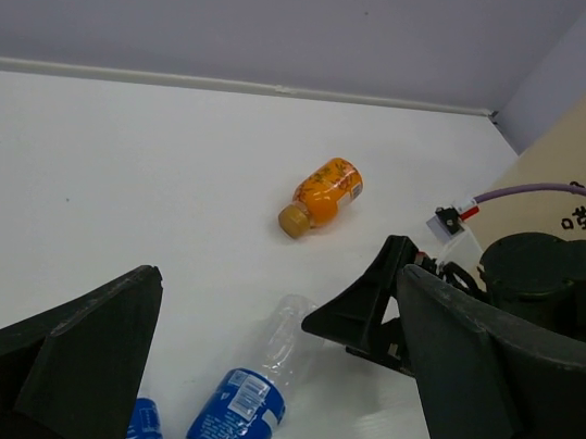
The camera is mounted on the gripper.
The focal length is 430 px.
Along the camera's viewing axis, the orange bottle seen at (323, 191) is 0.53 m out.
Seen from the camera, the spot at (456, 137) lies at a depth of 0.84 m.
The vector from the spot at (54, 388) to the orange bottle seen at (323, 191) has a length of 0.46 m.
Between the spot at (169, 69) and the spot at (83, 121), the lens is nearest to the spot at (83, 121).
